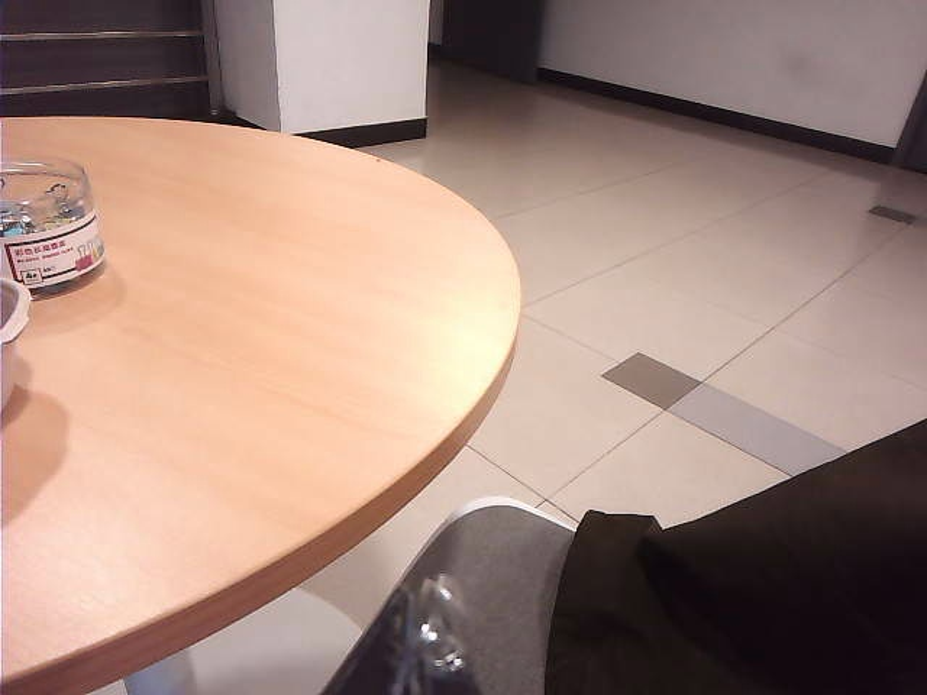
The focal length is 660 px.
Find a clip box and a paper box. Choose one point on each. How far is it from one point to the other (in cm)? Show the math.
Clip box: pixel (47, 223), depth ≈ 42.3 cm
Paper box: pixel (7, 340), depth ≈ 30.3 cm
Offset across the image ≈ 9.6 cm
Depth offset = 42.3 - 30.3 = 12.0 cm
Straight-line distance = √(offset across the image² + depth offset²) = √(9.6² + 12.0²) = 15.4 cm
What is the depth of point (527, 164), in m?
3.356
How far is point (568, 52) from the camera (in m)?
5.075
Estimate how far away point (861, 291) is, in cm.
230.3
